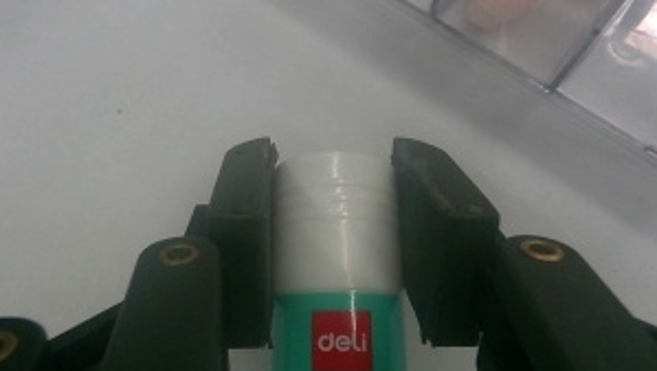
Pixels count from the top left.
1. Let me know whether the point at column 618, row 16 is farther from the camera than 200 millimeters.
No
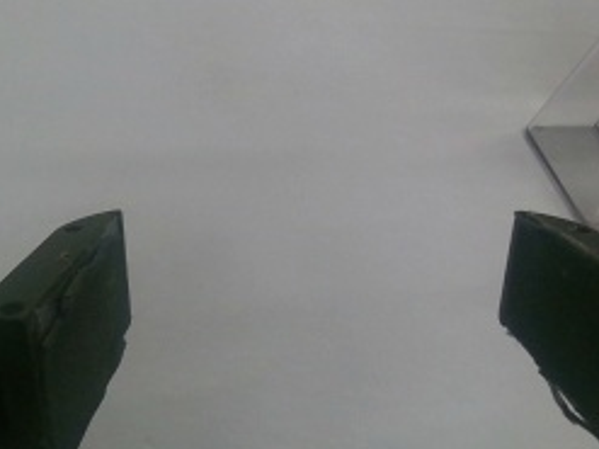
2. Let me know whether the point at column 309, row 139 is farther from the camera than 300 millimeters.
No
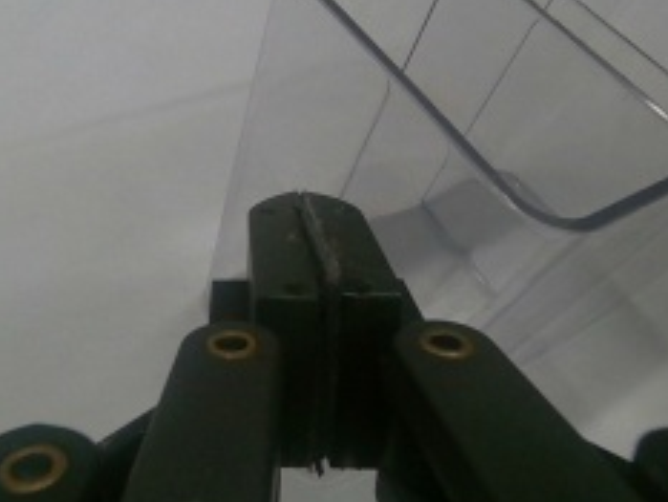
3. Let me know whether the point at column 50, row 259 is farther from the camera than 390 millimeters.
No
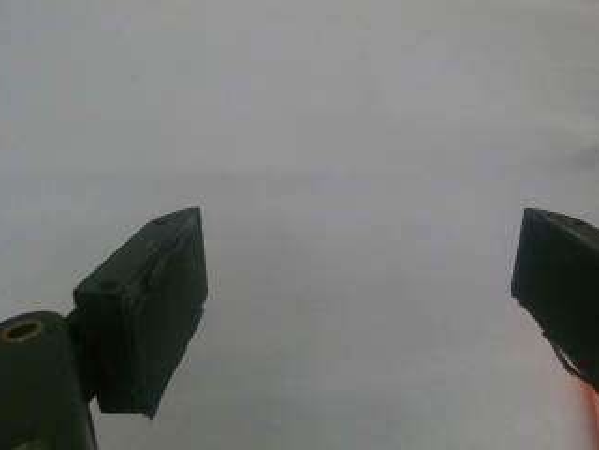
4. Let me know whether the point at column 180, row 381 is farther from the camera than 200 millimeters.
No
